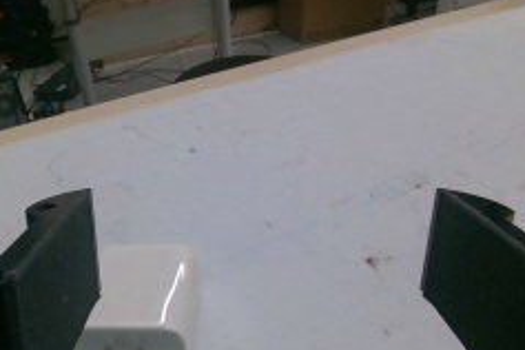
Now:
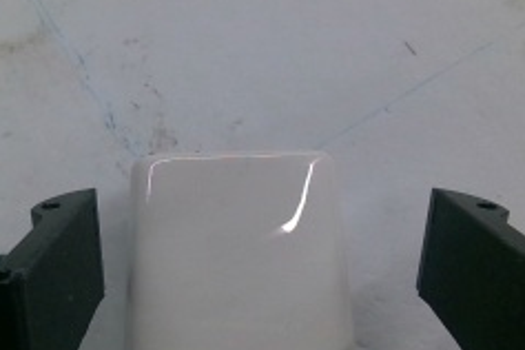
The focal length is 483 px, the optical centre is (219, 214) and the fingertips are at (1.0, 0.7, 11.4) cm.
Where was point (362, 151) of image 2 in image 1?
[233, 270]
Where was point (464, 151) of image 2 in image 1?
[292, 270]
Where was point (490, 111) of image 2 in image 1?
[310, 252]
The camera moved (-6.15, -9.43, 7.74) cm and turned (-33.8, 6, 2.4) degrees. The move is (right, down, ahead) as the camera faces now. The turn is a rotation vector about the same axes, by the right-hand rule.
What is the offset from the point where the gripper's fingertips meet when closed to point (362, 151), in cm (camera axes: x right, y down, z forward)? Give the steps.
Match in image 1: (233, 270)
Lens distortion: small
Without the rotation = (233, 270) rotated by (33.8, -6, -2.4) degrees = (175, -34)
Parallax in x = 175 - 362 = -187 px
Pixels from centre = 175 - 219 = -44 px
Depth = (focal length · move right - pixels from centre · move ahead) / parallax = (483 · (-6.15) - (-44) · 7.74) / (-187) = (-2970.45 - (-340.56)) / (-187) = -2629.89 / (-187) = 14.1 cm
Right of the camera = (x - centre x) · depth / focal length = (362 - 219) · 14.1 / 483 = 4.2 cm
Down from the camera = (y - centre y) · depth / focal length = (151 - 214) · 14.1 / 483 = -1.8 cm
Offset = (right, down, depth) - fingertips = (4.2, -1.8, 14.1) - (1.0, 0.7, 11.4) = (3.2, -2.5, 2.7) cm
Between the fingers? no
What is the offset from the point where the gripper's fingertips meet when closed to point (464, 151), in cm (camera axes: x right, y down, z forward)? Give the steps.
Match in image 1: (292, 270)
Lens distortion: small
Without the rotation = (292, 270) rotated by (33.8, -6, -2.4) degrees = (241, -36)
Parallax in x = 241 - 464 = -223 px
Pixels from centre = 241 - 219 = 22 px
Depth = (focal length · move right - pixels from centre · move ahead) / parallax = (483 · (-6.15) - 22 · 7.74) / (-223) = (-2970.45 - 170.28) / (-223) = -3140.73 / (-223) = 14.1 cm
Right of the camera = (x - centre x) · depth / focal length = (464 - 219) · 14.1 / 483 = 7.2 cm
Down from the camera = (y - centre y) · depth / focal length = (151 - 214) · 14.1 / 483 = -1.8 cm
Offset = (right, down, depth) - fingertips = (7.2, -1.8, 14.1) - (1.0, 0.7, 11.4) = (6.2, -2.5, 2.7) cm
Between the fingers? no
